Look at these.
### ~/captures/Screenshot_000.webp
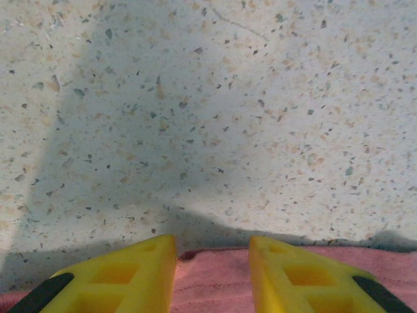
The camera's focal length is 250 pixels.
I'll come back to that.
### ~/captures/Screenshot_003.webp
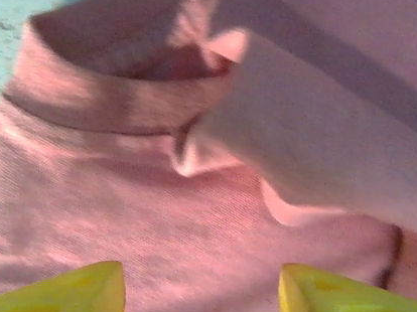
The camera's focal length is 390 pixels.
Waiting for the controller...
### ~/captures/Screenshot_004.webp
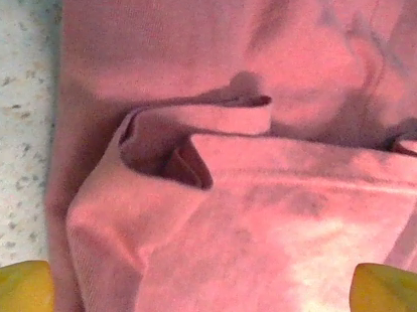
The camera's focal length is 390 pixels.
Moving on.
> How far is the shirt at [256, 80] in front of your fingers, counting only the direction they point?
9.3 cm.
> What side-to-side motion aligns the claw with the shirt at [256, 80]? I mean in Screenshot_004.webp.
2.3 cm right.
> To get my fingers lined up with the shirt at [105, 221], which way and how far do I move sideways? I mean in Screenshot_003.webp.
3.2 cm left.
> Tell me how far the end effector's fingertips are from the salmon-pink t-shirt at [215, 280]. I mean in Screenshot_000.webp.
3.3 cm.
